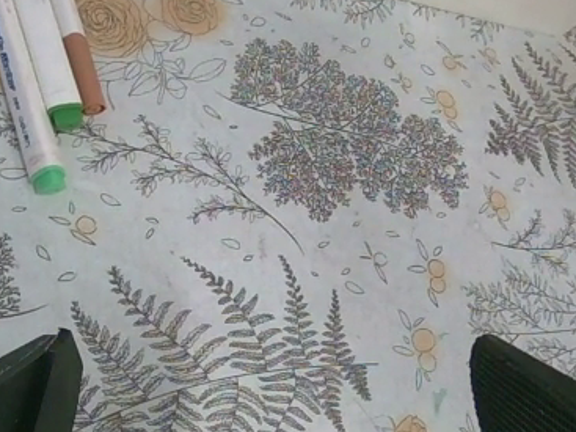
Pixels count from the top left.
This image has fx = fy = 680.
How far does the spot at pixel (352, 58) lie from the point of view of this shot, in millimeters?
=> 342 mm.
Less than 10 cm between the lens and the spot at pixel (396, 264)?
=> No.
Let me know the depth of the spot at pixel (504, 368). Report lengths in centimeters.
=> 12.5 cm.
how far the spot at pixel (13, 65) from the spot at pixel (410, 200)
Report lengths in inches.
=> 7.3 in.
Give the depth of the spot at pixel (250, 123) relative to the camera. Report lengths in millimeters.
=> 303 mm.
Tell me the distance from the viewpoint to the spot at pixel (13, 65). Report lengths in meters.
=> 0.252 m.
